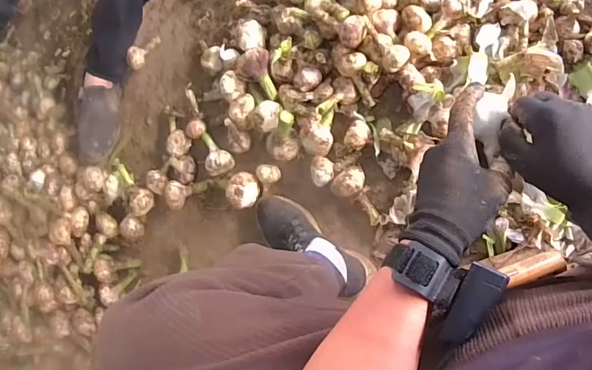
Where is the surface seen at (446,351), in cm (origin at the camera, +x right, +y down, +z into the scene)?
(11.4, 14.0, 31.7)

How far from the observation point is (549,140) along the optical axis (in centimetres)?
29.6

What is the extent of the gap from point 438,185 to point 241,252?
0.382 meters

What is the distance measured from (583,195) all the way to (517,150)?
72 millimetres

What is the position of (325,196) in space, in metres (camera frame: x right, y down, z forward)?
(0.052, 0.020, 0.744)

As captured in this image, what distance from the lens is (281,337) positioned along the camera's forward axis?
1.208ft

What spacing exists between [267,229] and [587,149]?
57.2 centimetres

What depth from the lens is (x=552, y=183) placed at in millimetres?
308

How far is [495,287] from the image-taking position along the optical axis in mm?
301

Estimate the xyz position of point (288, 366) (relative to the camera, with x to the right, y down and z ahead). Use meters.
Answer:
(-0.017, 0.154, 0.346)

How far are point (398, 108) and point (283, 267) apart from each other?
0.339 metres

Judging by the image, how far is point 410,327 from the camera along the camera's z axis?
1.035 ft

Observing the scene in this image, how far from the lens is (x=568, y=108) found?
0.975 feet

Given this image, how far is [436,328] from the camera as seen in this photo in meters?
0.320

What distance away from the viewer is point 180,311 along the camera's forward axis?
375 millimetres

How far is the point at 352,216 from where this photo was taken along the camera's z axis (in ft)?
2.371
